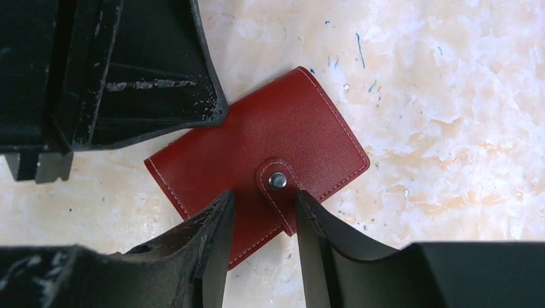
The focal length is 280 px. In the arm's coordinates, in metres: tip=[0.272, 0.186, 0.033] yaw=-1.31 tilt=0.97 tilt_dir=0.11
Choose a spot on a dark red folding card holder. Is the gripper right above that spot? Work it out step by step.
Dark red folding card holder: at (285, 134)
Going straight down, the gripper lands at: (264, 193)
Offset right in the picture ≈ 0.012 m
Offset up in the picture ≈ 0.033 m
Picture right, in the arm's axes = (cos(yaw), sin(yaw)) = (cos(-1.31), sin(-1.31)) = (0.258, -0.966)
Picture up, in the arm's axes = (-sin(yaw), cos(yaw)) = (0.966, 0.258)
Move = offset right × picture right + offset up × picture up = 0.012 × (0.258, -0.966) + 0.033 × (0.966, 0.258) = (0.035, -0.003) m
Target = tip + move = (0.272, 0.186) + (0.035, -0.003) = (0.307, 0.183) m
Distance to move = √(0.035² + (-0.003)²) = 0.035 m
Lined up (within 0.02 m)? 0.035 ≥ 0.02, so no
